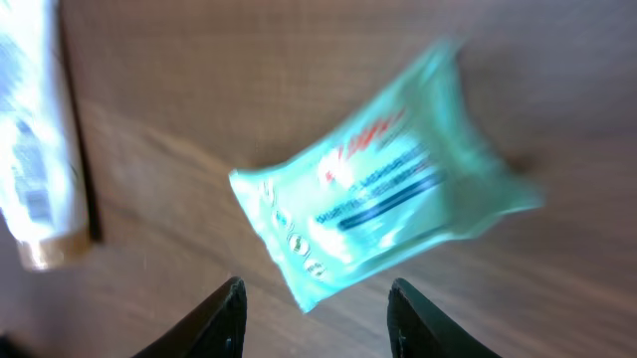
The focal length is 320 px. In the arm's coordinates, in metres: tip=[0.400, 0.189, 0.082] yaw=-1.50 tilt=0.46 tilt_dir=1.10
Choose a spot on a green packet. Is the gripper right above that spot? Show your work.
Green packet: pixel (401, 185)
Where the gripper would land: (363, 234)
Error right in the picture ~ 0.015 m
Error up in the picture ~ 0.024 m
Picture right, in the arm's axes = (cos(yaw), sin(yaw)) = (cos(-1.50), sin(-1.50)) = (0.071, -0.997)
Picture up, in the arm's axes = (-sin(yaw), cos(yaw)) = (0.997, 0.071)
Move = error right * picture right + error up * picture up = 0.015 * (0.071, -0.997) + 0.024 * (0.997, 0.071) = (0.025, -0.013) m
Goal = tip + move = (0.400, 0.189) + (0.025, -0.013) = (0.425, 0.176) m
Length of the move = sqrt(0.025**2 + (-0.013)**2) = 0.028 m
Lined up (within 0.02 m)? 0.028 >= 0.02, so no
